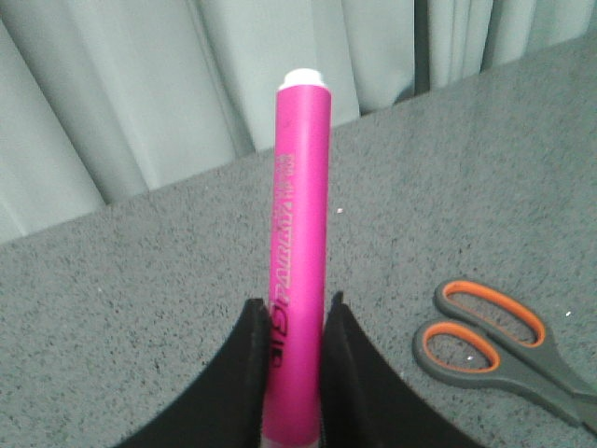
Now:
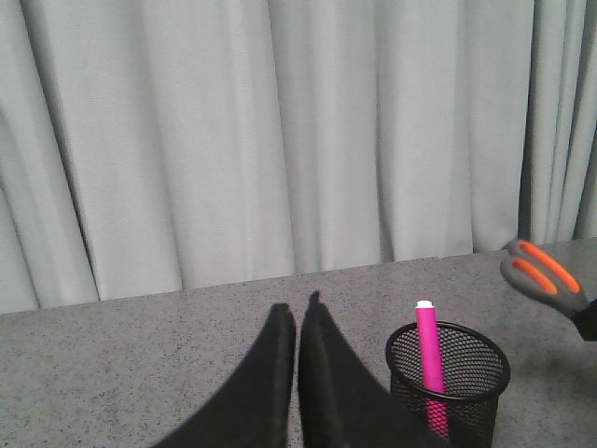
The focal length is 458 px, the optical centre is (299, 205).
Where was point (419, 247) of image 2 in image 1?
hidden
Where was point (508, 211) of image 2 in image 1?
[402, 47]
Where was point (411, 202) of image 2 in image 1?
[261, 59]
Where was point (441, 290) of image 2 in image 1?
hidden
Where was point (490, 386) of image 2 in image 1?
out of view
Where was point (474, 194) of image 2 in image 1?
[354, 30]
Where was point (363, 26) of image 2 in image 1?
out of view
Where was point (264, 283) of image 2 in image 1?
[46, 233]
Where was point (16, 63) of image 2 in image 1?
out of view
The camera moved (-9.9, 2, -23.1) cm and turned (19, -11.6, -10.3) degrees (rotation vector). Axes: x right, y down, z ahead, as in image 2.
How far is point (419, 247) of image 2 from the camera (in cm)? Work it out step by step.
Match in image 1: hidden, so can't triangulate
Depth ≈ 70.5 cm
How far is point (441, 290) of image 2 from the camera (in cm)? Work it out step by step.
Match in image 1: hidden, so can't triangulate
Depth ≈ 61.8 cm
